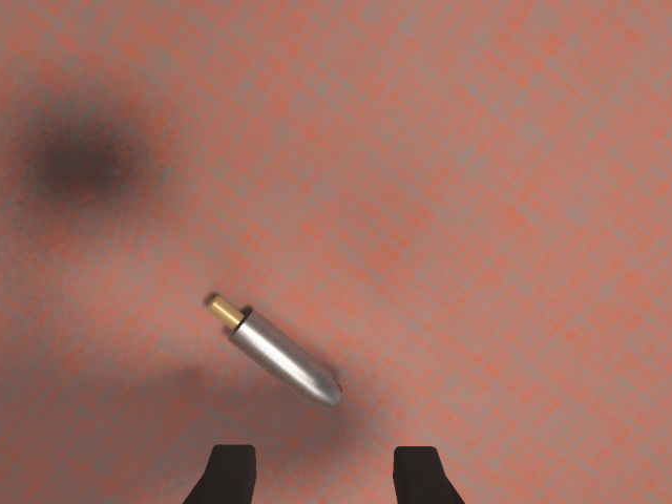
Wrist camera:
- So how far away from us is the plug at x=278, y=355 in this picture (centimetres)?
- Approx. 13.3 centimeters
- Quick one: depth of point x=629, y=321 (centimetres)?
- Approx. 14.3 centimeters
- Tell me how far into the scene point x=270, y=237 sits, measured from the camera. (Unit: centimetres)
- Approx. 13.8 centimeters
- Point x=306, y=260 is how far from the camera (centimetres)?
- Approx. 13.9 centimeters
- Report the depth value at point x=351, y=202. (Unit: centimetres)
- Approx. 13.6 centimeters
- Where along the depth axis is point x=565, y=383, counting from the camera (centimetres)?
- Approx. 14.7 centimeters
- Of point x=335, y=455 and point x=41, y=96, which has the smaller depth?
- Point x=41, y=96
